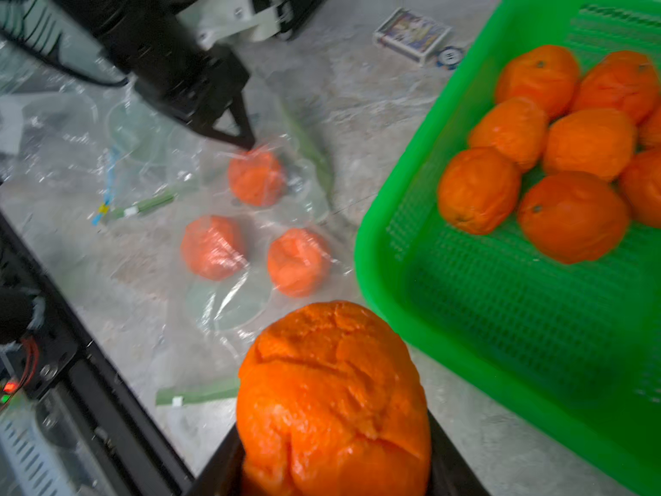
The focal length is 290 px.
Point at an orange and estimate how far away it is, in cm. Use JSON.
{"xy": [333, 420], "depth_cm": 6.3}
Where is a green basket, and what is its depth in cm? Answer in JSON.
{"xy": [599, 346], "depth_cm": 25.6}
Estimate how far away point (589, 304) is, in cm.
27.0
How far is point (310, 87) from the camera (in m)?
0.422
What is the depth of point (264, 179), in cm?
32.7
